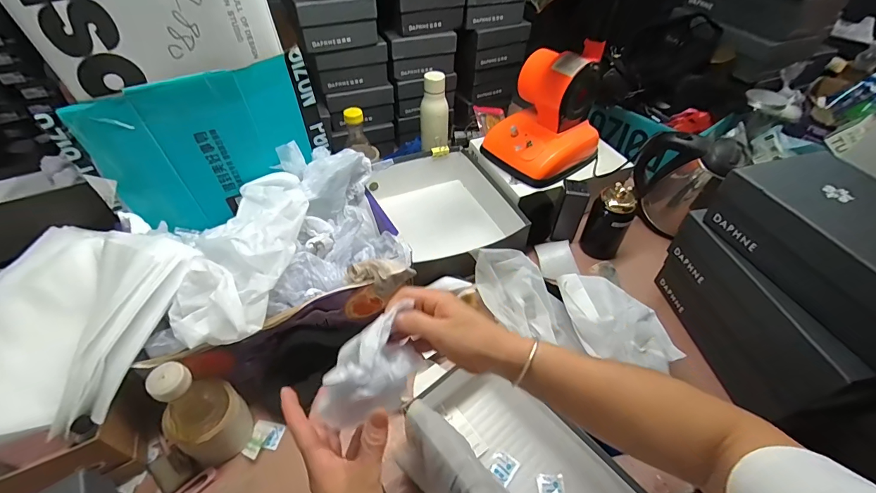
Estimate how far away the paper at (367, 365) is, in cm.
36.8
